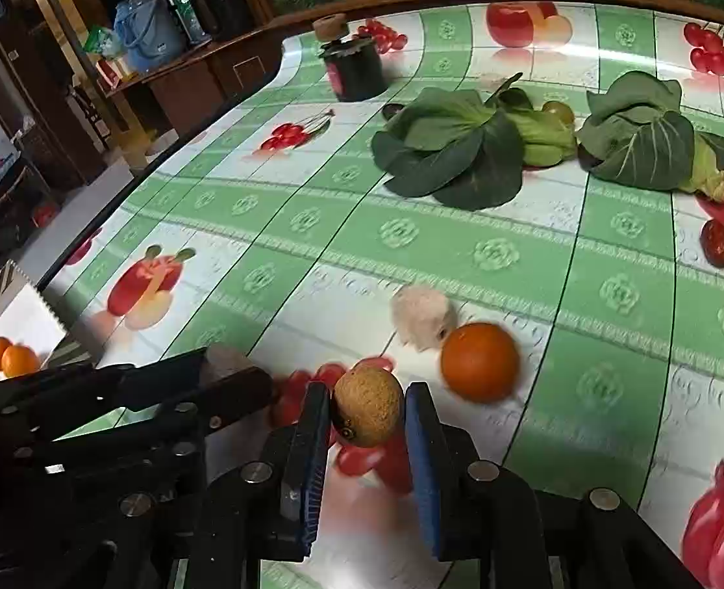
Looking at this photo, what's the depth of the spot at pixel (318,303)? I need it in metres. 0.215 m
Checking: how far is the small tan round fruit @ (368,406) from my camera right now? I need it in metres. 0.112 m
How far is the spot at pixel (201,507) from the small tan round fruit @ (368,406)? I need it in metres. 0.058 m
What distance is the spot at pixel (384,142) from the camera at? I need it in metres. 0.287 m
checking depth order, the spot at pixel (622,231) or the spot at pixel (201,507) nearer the camera? The spot at pixel (201,507)
For this image, determine the depth of the spot at pixel (572,204). I need it in metres. 0.210 m
